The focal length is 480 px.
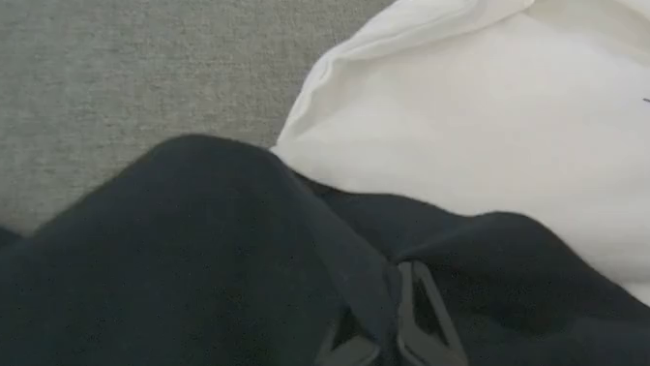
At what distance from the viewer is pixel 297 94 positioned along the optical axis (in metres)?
0.191

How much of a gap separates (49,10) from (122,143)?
0.254 feet

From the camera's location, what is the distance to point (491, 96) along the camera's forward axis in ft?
0.603

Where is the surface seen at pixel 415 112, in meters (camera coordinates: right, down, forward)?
(0.035, -0.027, 0.184)

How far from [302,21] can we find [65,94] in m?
0.096

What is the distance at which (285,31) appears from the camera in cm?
21.2

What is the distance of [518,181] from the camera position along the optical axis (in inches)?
6.64

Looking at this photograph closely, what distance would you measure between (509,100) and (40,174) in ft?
0.550

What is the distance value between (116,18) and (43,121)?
5.5 cm

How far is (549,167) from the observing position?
169 mm

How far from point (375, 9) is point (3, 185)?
0.160 m

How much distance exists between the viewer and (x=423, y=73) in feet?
0.626

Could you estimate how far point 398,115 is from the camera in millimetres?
183

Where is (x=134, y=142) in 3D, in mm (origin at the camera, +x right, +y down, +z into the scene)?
(-64, -13, 177)

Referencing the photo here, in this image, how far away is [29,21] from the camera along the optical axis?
8.13 inches

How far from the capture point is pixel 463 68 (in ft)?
0.623

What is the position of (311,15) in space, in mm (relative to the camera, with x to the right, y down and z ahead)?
(-5, -74, 219)
